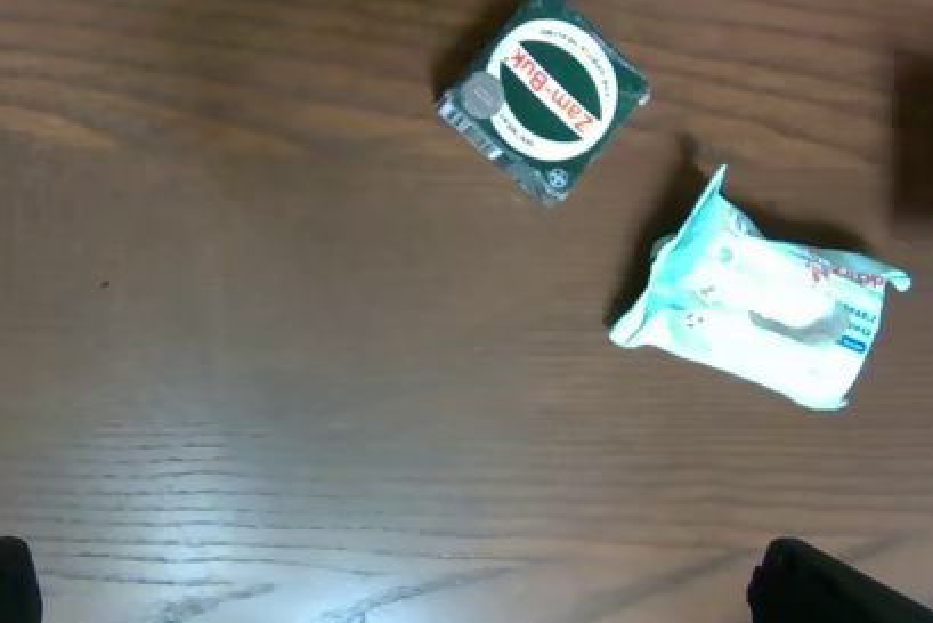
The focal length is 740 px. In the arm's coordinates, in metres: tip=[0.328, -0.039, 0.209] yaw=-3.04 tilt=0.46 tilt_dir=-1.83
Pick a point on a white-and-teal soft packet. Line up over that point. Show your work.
White-and-teal soft packet: at (760, 306)
Going straight down, the gripper lands at: (293, 387)
Error right in the picture ≈ 0.190 m
Error up in the picture ≈ 0.037 m
Picture right, in the arm's axes = (cos(yaw), sin(yaw)) = (cos(-3.04), sin(-3.04)) = (-0.995, -0.101)
Picture up, in the arm's axes = (-sin(yaw), cos(yaw)) = (0.101, -0.995)
Move = error right × picture right + error up × picture up = 0.190 × (-0.995, -0.101) + 0.037 × (0.101, -0.995) = (-0.185, -0.056) m
Target = tip + move = (0.328, -0.039) + (-0.185, -0.056) = (0.143, -0.095) m
Distance to move = √((-0.185)² + (-0.056)²) = 0.193 m
Already lined up (within 0.02 m)? 0.193 ≥ 0.02, so no
